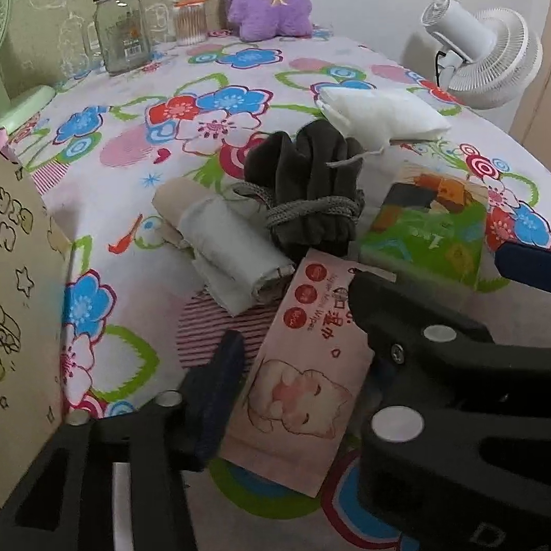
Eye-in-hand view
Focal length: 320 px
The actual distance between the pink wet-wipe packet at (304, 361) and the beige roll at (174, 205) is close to 4 inches.
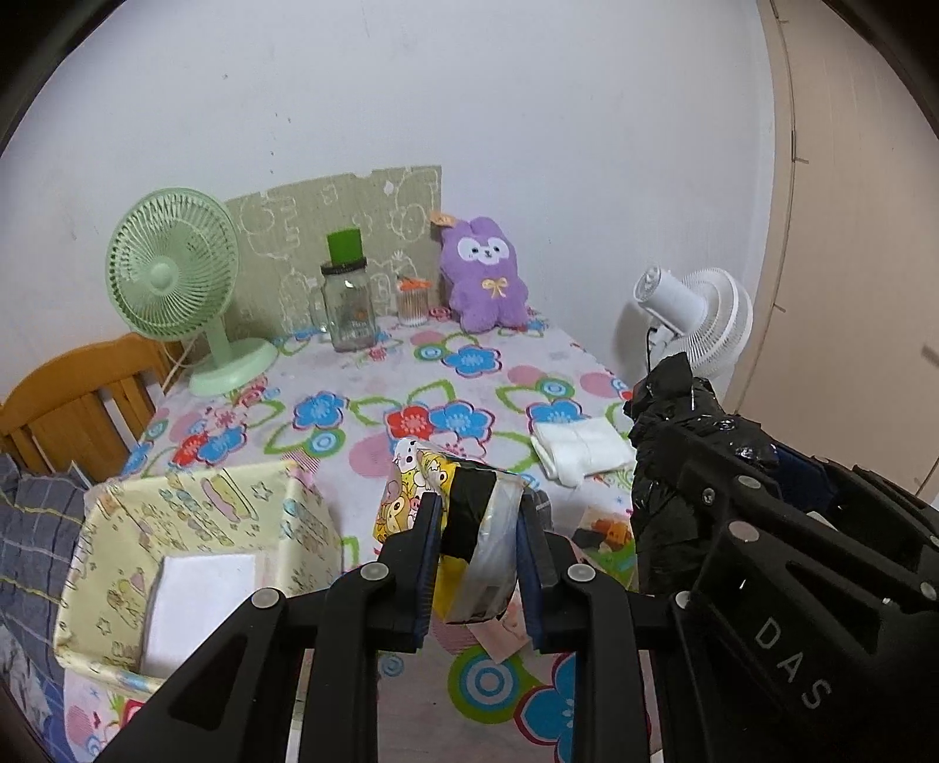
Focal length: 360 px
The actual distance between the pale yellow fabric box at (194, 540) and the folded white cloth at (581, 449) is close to 14 inches.
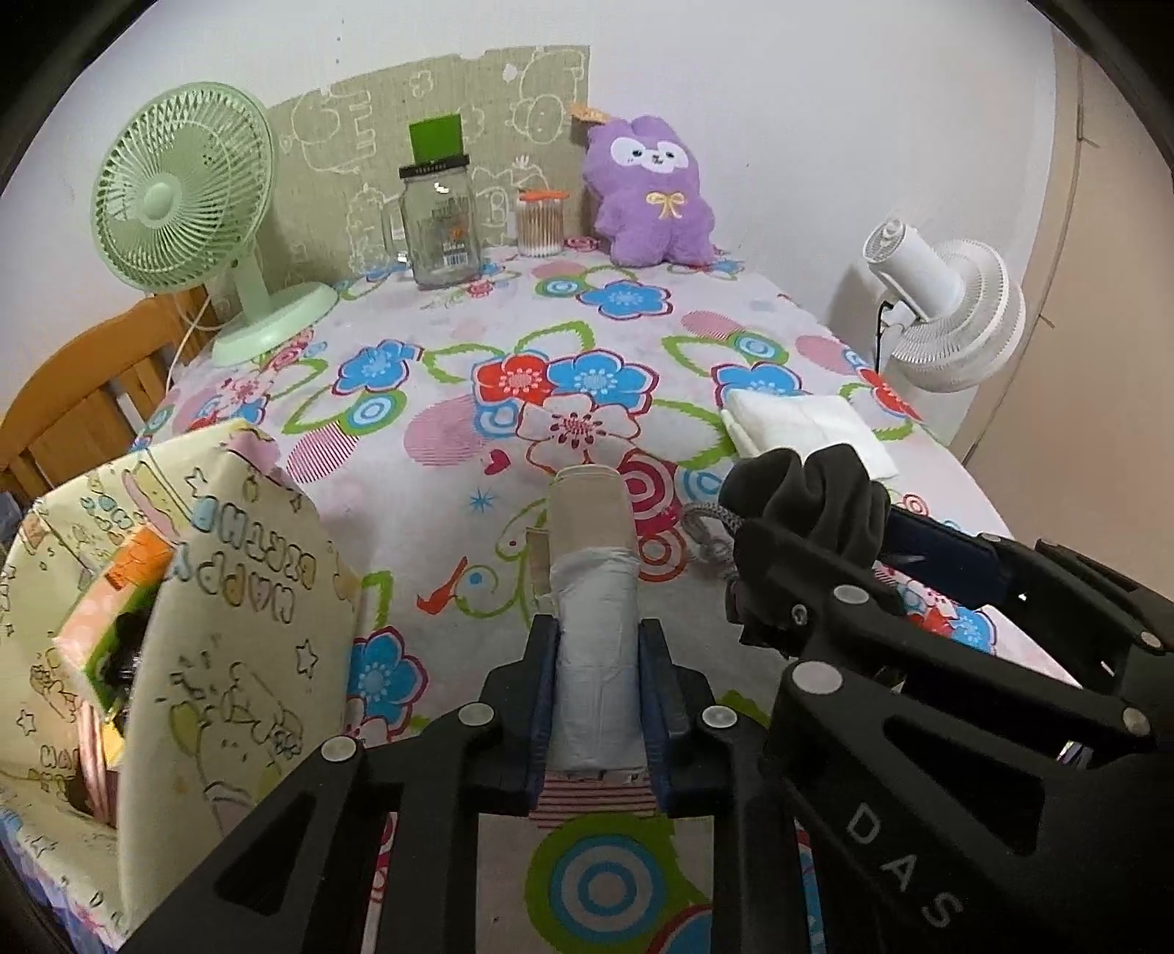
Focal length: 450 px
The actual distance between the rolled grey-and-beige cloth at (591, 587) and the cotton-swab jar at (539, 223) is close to 19 inches.
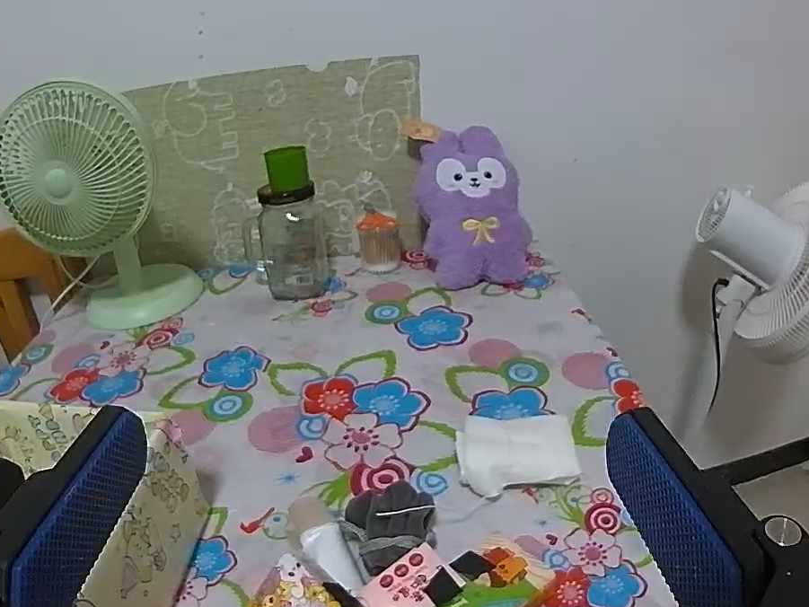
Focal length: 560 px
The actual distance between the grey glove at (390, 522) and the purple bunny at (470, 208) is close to 18 inches.
